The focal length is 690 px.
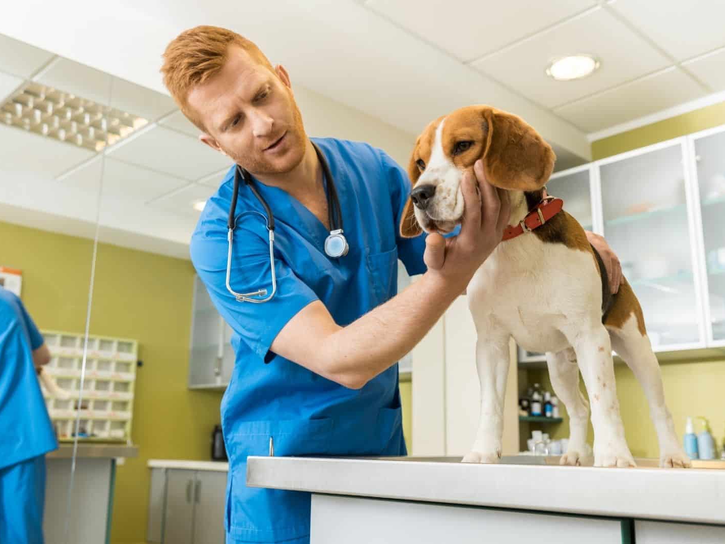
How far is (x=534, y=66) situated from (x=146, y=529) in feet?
8.36

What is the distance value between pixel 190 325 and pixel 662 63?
95.8 inches

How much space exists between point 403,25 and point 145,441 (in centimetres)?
196

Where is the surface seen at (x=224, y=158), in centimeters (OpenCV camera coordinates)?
(-61, -50, 306)

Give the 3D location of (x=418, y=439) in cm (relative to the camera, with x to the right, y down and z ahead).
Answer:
(30, 89, 369)

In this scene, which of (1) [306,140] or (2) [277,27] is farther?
(2) [277,27]

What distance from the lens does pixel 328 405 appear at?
1.16 meters

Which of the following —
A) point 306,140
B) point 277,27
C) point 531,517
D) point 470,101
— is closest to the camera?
point 531,517

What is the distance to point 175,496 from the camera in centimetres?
243

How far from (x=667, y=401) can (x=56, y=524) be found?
117 inches

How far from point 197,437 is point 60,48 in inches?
60.9

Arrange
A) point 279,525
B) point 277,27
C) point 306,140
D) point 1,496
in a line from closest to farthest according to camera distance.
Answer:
point 279,525
point 306,140
point 1,496
point 277,27

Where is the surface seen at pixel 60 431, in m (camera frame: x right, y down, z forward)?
(-0.89, 0.47, 2.06)

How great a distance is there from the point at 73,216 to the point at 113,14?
0.88 meters

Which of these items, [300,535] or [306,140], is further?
[306,140]

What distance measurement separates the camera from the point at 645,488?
0.60m

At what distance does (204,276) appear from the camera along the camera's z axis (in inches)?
49.0

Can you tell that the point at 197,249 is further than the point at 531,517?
Yes

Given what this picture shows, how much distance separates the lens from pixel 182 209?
268cm

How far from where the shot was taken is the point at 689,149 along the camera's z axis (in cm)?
339

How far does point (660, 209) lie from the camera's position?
3462 mm

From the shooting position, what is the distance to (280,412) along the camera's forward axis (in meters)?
1.19

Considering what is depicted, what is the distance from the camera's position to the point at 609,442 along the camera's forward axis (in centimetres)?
88
